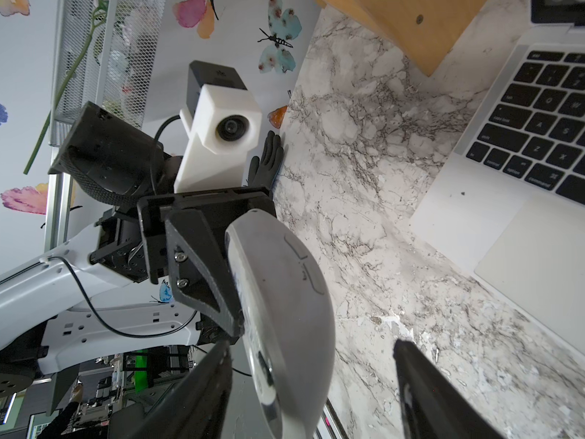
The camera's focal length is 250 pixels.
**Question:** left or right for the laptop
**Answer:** Right.

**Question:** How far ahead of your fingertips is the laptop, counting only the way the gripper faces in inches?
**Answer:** 5.2 in.

